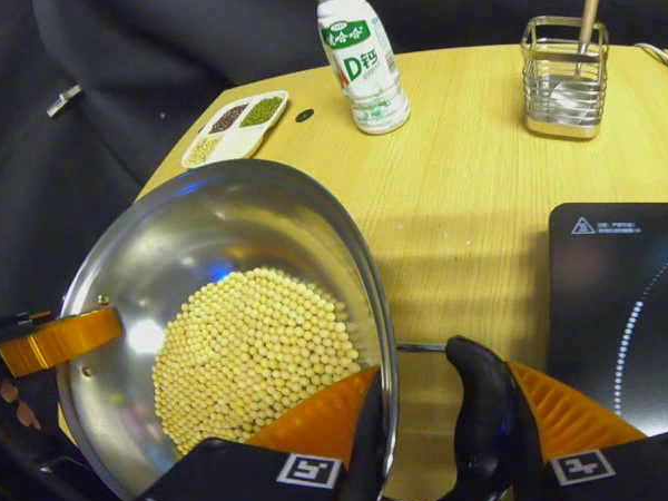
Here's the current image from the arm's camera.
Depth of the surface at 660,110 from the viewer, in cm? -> 24.2 centimetres
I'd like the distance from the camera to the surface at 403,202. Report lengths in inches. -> 12.9 inches
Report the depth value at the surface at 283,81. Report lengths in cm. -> 60.8 centimetres
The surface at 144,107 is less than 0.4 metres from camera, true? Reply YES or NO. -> NO
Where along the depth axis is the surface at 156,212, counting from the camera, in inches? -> 9.8 inches
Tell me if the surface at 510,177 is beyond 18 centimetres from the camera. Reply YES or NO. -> YES
